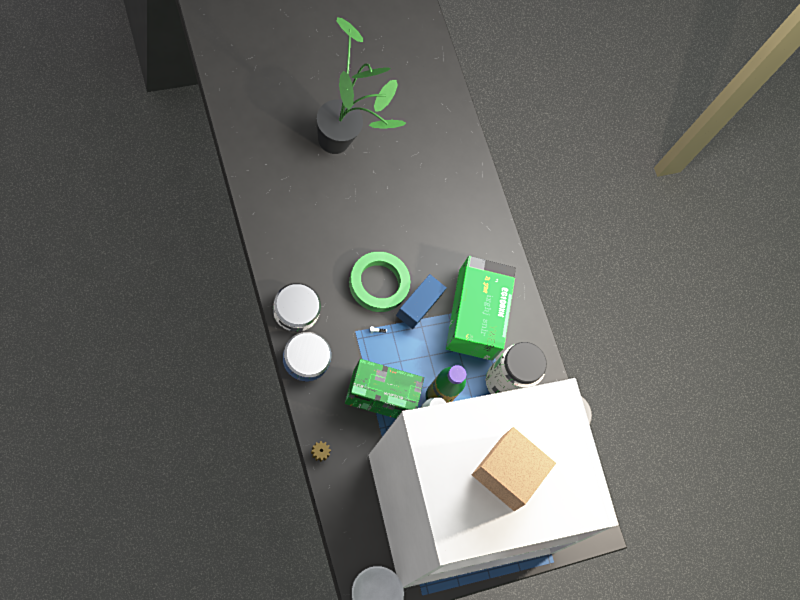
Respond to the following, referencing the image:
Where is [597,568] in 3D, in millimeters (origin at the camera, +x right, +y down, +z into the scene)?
(512, 697, 3038)

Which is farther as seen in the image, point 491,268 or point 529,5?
point 529,5

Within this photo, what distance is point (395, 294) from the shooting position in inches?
85.63

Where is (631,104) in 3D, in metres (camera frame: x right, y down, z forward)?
(0.704, -0.594, 3.561)

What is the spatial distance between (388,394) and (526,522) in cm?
38.3

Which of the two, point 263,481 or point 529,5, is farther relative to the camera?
point 529,5

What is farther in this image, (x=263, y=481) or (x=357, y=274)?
(x=263, y=481)

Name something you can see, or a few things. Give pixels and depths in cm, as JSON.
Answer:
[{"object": "box", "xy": [383, 389], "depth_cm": 205.3}]

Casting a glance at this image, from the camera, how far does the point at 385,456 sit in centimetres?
196.1

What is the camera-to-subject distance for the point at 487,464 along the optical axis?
1.74 metres

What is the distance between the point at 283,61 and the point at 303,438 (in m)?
0.77

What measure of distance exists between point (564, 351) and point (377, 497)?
4.224 feet

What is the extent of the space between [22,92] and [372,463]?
170.7 centimetres

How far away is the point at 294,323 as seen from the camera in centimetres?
210.4

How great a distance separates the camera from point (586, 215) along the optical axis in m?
3.40

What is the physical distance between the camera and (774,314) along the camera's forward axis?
340.6 centimetres

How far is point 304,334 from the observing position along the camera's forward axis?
2.10 m

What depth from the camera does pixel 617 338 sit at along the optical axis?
10.756 feet
